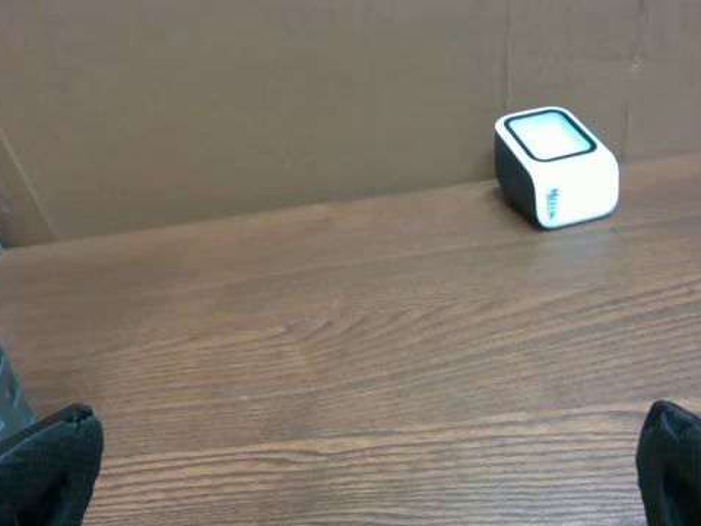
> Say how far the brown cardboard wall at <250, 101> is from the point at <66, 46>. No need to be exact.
218 mm
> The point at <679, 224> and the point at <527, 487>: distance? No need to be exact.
332 mm
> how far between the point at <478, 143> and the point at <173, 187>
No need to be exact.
400 mm
